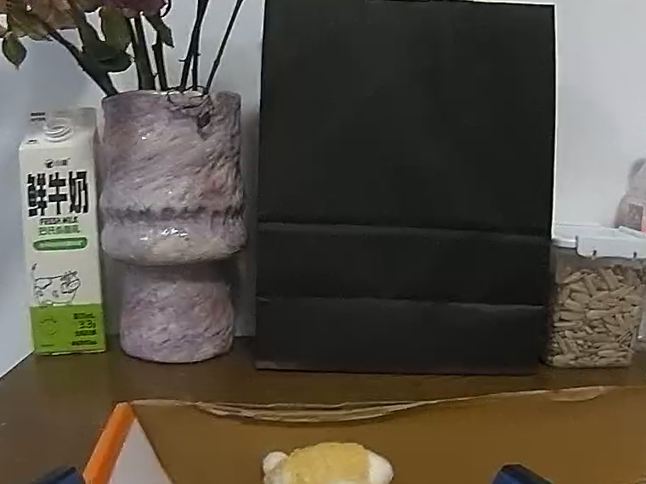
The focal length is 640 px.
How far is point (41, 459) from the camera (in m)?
0.391
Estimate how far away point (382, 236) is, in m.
0.529
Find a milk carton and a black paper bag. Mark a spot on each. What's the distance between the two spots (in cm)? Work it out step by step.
Milk carton: at (64, 239), depth ≈ 56.1 cm
Black paper bag: at (406, 188), depth ≈ 51.7 cm
Offset across the image ≈ 30.8 cm
Depth offset = 56.1 - 51.7 = 4.4 cm
Straight-line distance = sqrt(offset across the image^2 + depth offset^2) = sqrt(30.8^2 + 4.4^2) = 31.1 cm
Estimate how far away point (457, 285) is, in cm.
53.1
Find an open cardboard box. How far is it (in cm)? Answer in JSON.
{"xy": [406, 426], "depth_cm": 31.9}
